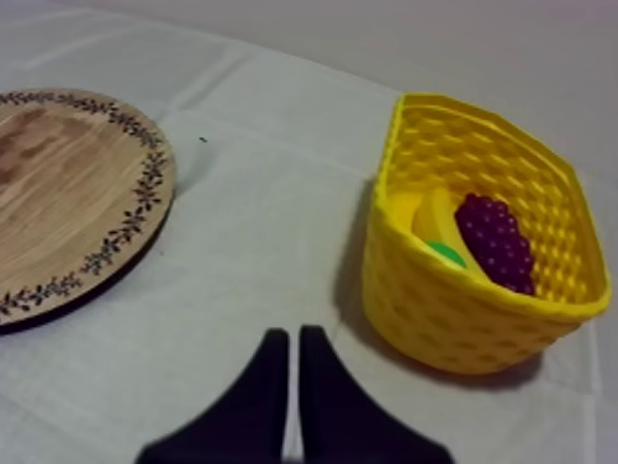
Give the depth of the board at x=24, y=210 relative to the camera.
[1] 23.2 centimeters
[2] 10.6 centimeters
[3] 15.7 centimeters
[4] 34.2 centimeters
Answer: [4] 34.2 centimeters
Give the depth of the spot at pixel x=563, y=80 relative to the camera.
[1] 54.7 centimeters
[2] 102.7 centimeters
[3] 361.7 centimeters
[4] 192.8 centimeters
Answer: [1] 54.7 centimeters
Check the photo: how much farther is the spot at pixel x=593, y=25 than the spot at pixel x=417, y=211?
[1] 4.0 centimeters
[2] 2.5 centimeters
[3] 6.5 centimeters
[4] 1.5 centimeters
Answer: [3] 6.5 centimeters
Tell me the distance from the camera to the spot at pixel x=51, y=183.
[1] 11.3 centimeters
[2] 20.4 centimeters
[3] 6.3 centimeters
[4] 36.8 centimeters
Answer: [4] 36.8 centimeters
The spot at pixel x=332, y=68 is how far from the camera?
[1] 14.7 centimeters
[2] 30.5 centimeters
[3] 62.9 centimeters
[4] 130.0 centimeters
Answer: [3] 62.9 centimeters
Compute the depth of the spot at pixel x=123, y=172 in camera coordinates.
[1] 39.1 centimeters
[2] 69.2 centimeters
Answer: [1] 39.1 centimeters
